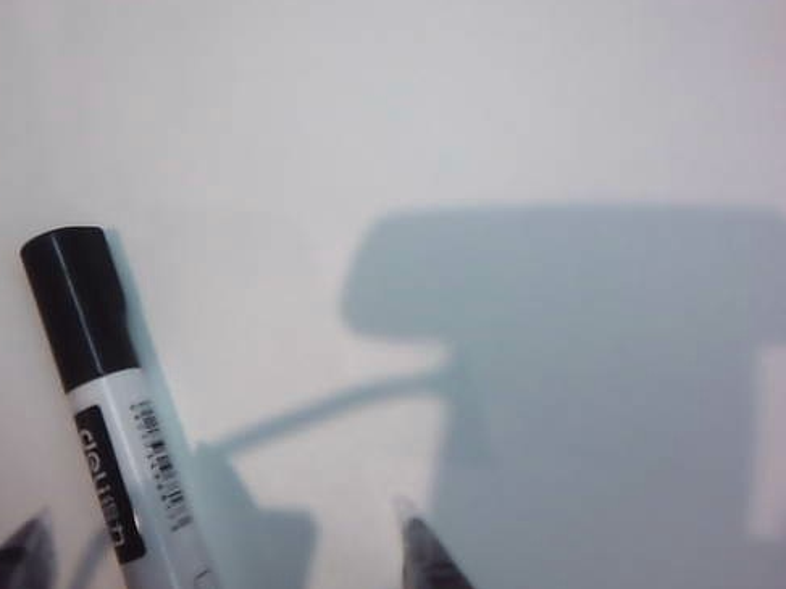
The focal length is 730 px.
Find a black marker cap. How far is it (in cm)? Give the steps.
Location: (70, 270)
Edge pixels: (57, 230), (104, 373)
Size in the image = √((104 - 57)² + (373 - 230)²) = 151 px
Real size ≈ 3.0 cm
Distance = focal length × real size / size in the image = 730 × 3.0 / 151 = 14.5 cm
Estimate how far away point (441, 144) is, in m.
0.144
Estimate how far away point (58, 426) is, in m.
0.150
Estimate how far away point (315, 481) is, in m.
0.137
